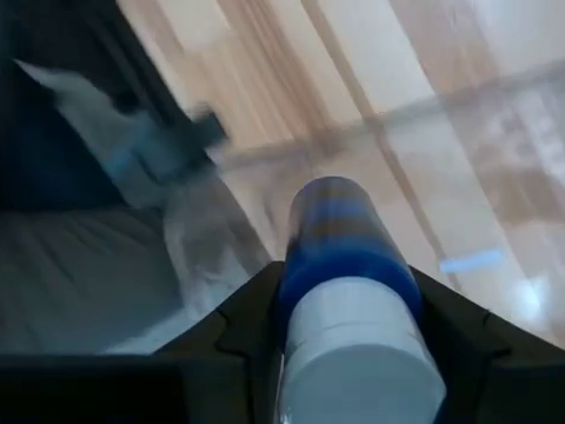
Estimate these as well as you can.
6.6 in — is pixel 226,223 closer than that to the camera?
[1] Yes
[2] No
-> [2]
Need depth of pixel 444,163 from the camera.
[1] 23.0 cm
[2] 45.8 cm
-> [1]
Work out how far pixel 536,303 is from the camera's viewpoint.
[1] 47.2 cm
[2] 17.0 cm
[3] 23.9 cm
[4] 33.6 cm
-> [3]
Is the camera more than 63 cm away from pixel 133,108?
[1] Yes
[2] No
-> [2]
